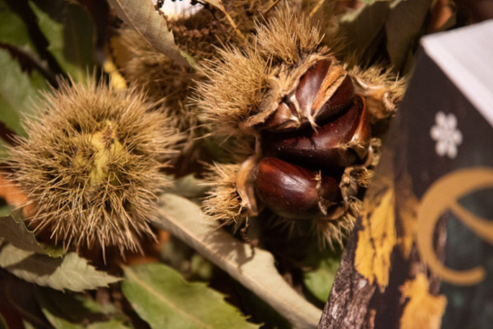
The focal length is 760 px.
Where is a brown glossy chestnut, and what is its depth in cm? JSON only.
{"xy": [325, 141], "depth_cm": 21.5}
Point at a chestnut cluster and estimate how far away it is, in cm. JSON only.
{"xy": [312, 145], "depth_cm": 21.6}
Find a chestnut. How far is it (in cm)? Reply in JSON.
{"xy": [305, 99], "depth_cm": 21.2}
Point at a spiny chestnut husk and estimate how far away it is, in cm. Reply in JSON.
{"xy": [294, 126], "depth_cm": 21.2}
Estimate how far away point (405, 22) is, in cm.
23.6
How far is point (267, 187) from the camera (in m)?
0.22
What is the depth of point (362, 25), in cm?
24.3
